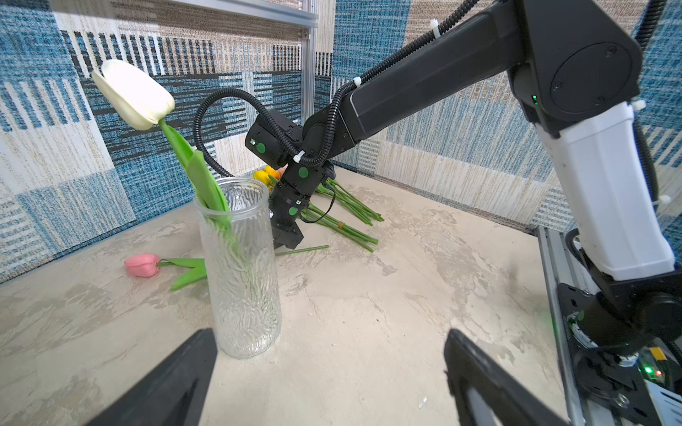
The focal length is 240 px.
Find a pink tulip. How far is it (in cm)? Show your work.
Pixel: (141, 264)
Edge pixels: (125, 265), (156, 265)
Apparent size = 156 - 125 = 31 px
True size ≈ 4.7 cm
Distance = focal length · true size / apparent size = 240 · 4.7 / 31 = 36.4 cm
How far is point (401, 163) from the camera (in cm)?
74.3
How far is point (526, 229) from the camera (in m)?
0.617
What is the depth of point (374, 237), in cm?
51.2
